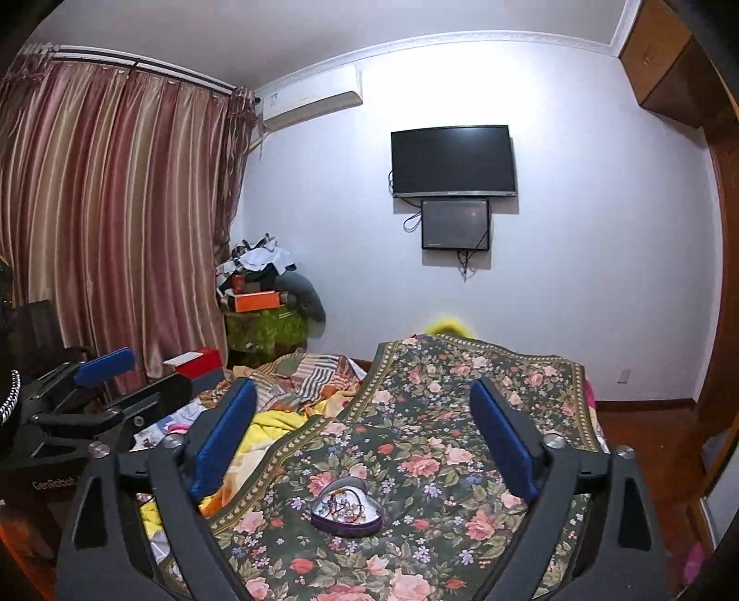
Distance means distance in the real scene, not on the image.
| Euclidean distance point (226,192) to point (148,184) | 2.3 feet |
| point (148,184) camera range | 4.6 feet |
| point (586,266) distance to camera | 4.1 feet |
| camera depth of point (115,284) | 4.1 feet |
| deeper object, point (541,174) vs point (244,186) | point (244,186) |
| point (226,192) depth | 6.6 feet |
